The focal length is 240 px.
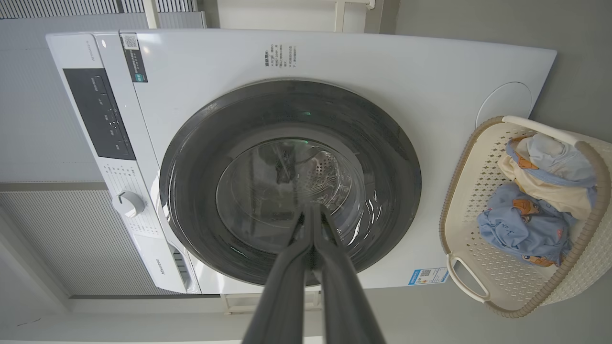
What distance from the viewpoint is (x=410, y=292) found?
88.0 centimetres

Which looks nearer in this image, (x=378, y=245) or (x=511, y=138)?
(x=511, y=138)

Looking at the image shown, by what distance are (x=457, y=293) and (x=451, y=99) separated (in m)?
0.54

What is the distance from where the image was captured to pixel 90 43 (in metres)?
0.32

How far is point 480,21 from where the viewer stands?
53.8cm

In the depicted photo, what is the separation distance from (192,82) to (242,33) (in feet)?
0.34

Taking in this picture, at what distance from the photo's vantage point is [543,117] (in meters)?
0.40

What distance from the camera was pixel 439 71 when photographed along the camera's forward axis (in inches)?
14.31

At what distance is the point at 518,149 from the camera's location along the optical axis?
347mm

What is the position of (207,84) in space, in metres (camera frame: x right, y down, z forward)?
(-0.149, -0.133, 0.356)

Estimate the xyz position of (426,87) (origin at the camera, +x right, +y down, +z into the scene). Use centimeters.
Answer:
(19.3, -13.6, 37.5)

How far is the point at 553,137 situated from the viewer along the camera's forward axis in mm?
280

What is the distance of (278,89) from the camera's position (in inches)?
12.43

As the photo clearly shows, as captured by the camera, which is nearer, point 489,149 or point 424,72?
point 424,72

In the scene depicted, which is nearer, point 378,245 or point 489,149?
point 489,149

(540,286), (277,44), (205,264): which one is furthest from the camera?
(205,264)

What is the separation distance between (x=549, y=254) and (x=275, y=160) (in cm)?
47.1

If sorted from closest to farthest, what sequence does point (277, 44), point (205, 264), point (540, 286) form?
point (277, 44)
point (540, 286)
point (205, 264)

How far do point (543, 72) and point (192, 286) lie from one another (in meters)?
0.84

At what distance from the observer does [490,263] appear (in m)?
0.44

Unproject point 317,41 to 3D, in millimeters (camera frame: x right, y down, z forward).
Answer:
(17, -186, 334)

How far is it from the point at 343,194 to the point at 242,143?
0.784 ft

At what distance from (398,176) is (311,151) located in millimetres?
163
